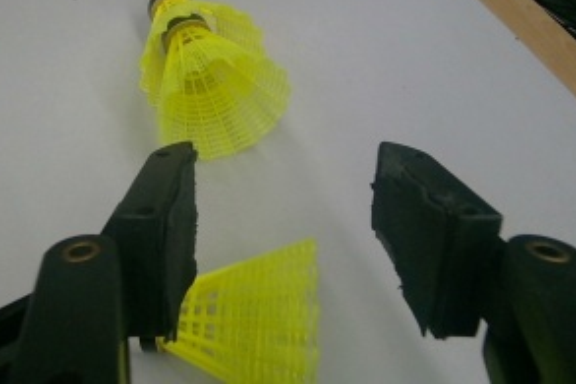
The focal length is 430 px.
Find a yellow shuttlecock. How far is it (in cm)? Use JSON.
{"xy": [213, 83], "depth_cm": 22.8}
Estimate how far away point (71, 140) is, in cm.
20.7
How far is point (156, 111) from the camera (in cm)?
22.6
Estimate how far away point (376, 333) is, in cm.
19.1
